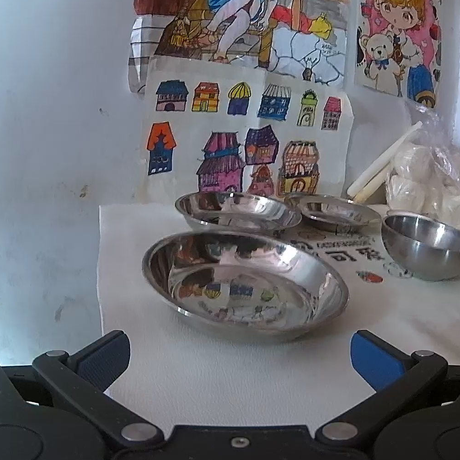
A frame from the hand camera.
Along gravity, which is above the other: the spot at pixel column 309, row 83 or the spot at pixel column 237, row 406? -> It's the spot at pixel column 309, row 83.
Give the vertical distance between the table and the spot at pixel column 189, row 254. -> It's 2.8 centimetres up.
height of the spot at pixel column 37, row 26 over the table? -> Its height is 28.5 centimetres.
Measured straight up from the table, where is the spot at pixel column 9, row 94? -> It's 18.3 centimetres up.
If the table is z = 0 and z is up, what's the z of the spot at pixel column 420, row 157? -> It's 12.0 centimetres up.
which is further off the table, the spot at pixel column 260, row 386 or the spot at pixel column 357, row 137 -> It's the spot at pixel column 357, row 137.
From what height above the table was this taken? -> The camera is at 14.9 centimetres.
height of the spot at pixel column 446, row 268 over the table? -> It's 2.4 centimetres up.
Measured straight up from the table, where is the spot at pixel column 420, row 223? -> It's 4.6 centimetres up.
